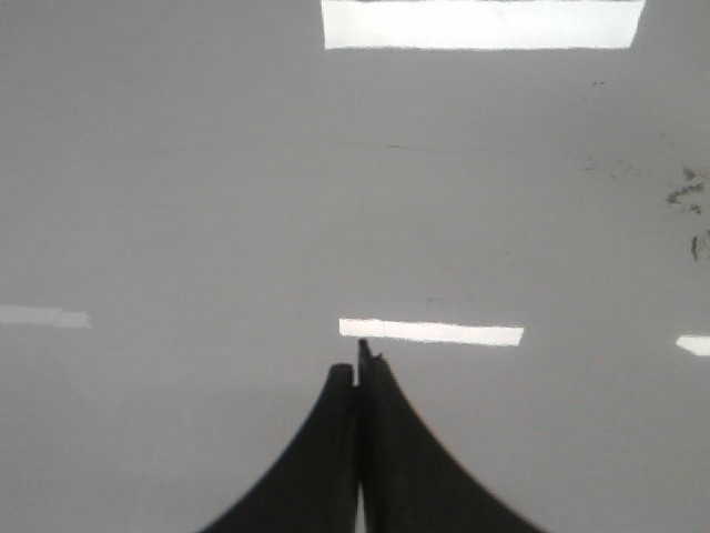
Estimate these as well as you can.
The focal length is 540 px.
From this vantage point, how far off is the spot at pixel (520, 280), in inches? Close to 13.4 in.
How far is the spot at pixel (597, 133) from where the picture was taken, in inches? That's 14.1 in.
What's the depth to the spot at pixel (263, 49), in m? Maybe 0.378 m.
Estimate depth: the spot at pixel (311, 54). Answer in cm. Depth: 37.7 cm.
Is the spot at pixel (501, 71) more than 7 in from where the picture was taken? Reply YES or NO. YES
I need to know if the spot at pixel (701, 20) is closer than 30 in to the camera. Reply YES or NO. YES
